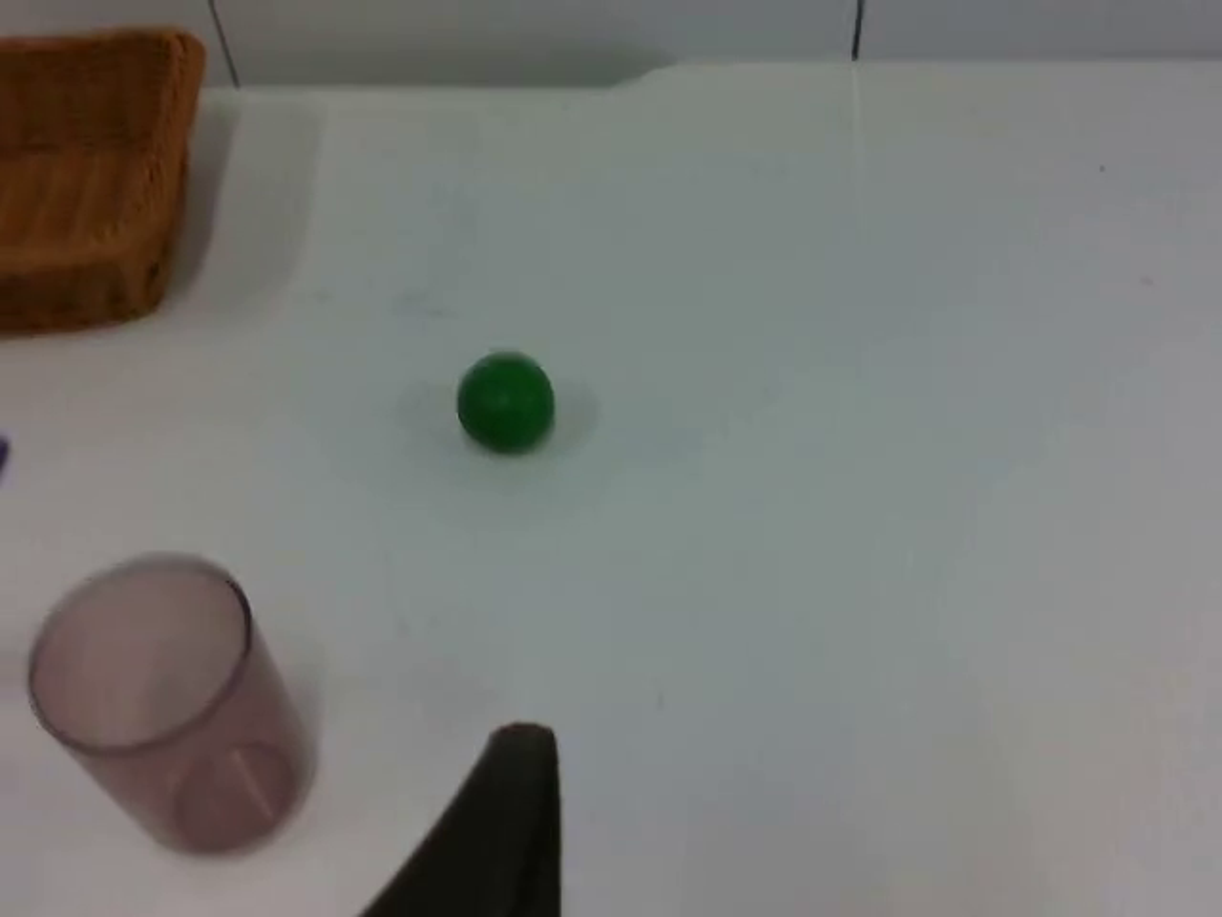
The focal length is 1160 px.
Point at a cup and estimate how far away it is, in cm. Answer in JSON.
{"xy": [182, 698], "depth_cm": 42.3}
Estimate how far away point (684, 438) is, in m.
0.54
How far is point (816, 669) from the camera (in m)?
0.46
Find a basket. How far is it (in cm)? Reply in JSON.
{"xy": [88, 172], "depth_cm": 68.7}
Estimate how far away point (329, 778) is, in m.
0.44
